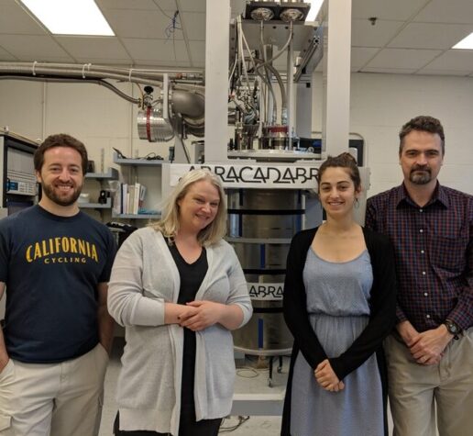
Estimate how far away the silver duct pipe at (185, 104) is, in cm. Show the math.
Edges: (171, 104), (204, 104)
Real size ≈ 17.6 cm
Apparent size = 204 - 171 = 33 px
Focal length ≈ 410 px
Depth = focal length * real size / apparent size = 410 * 17.6 / 33 = 218.7 cm
